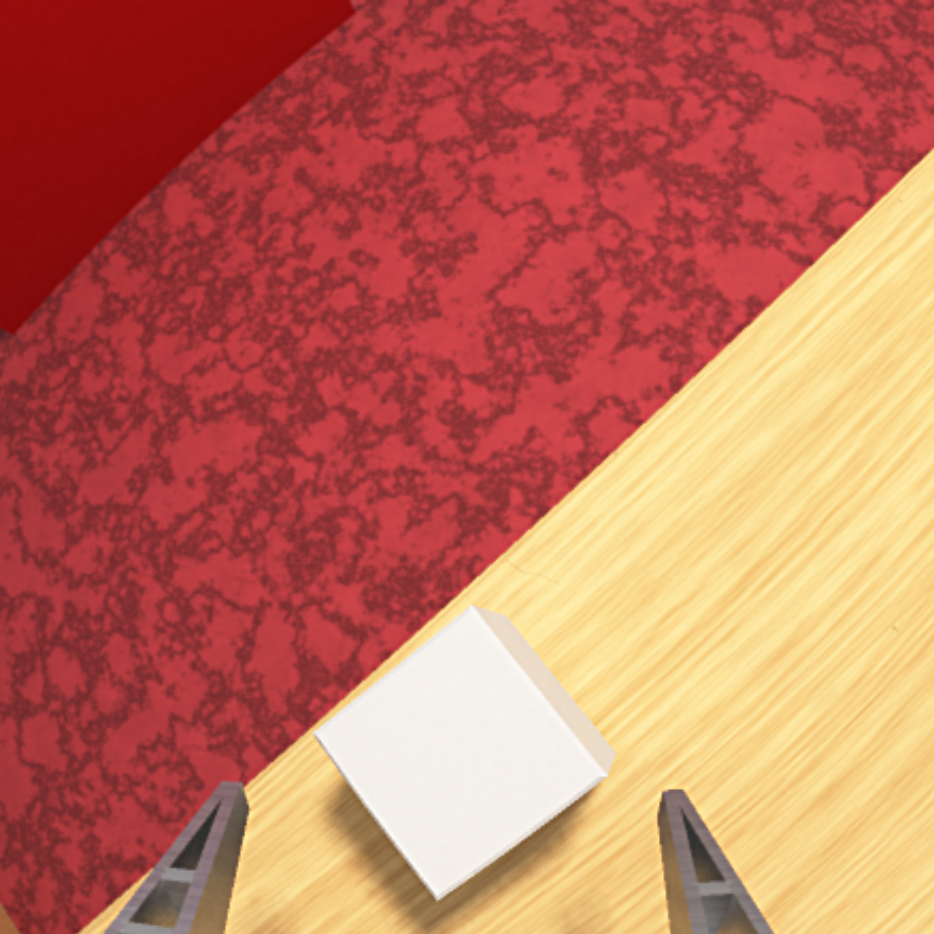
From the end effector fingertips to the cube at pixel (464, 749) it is 26 mm.
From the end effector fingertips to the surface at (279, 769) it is 90 mm.
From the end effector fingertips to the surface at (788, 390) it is 129 mm.
